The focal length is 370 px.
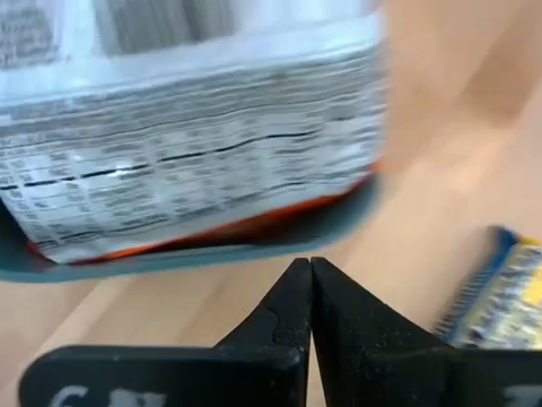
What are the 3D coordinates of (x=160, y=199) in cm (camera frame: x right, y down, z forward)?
(-3.3, -0.1, 11.1)

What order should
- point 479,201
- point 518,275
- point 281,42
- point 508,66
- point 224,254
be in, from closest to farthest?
point 281,42
point 224,254
point 518,275
point 479,201
point 508,66

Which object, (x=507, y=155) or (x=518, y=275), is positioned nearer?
(x=518, y=275)

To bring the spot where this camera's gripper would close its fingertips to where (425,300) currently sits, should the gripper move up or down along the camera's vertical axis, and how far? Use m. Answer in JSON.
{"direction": "down", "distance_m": 0.038}

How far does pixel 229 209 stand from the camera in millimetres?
120

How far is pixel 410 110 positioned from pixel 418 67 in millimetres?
34

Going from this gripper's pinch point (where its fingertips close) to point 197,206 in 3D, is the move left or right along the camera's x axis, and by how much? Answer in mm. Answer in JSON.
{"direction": "left", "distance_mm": 34}

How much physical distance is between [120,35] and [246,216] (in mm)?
64

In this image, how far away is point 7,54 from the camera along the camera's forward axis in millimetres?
88

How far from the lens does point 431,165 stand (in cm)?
23.9

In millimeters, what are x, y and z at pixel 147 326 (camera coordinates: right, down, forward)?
(-60, 60, 177)

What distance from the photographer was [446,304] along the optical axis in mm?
223

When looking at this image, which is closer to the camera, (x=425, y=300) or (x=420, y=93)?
(x=425, y=300)

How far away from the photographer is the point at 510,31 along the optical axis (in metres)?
0.283

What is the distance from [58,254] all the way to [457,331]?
20.6cm

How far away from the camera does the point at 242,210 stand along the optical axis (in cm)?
12.1

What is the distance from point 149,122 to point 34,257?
0.054 meters

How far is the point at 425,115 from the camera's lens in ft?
0.803

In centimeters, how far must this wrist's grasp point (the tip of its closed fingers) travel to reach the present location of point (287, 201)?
2.7

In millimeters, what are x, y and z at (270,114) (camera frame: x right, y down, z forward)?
(0, -27, 110)

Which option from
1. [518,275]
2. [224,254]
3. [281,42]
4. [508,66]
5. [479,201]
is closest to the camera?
[281,42]

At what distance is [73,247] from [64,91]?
0.148ft

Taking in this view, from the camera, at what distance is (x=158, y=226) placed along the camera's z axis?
4.50 inches

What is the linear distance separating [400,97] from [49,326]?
0.782 ft

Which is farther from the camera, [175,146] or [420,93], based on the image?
[420,93]

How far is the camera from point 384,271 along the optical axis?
21.5 centimetres

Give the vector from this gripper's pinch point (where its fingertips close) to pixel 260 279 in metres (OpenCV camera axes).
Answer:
(-0.017, 0.021, 0.086)
